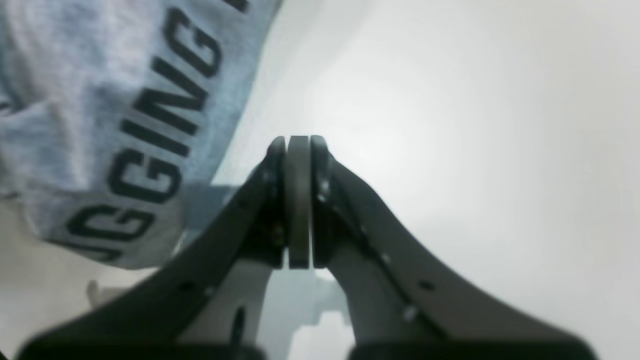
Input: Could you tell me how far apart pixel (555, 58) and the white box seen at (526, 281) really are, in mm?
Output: I can't see the white box here.
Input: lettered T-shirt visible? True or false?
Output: True
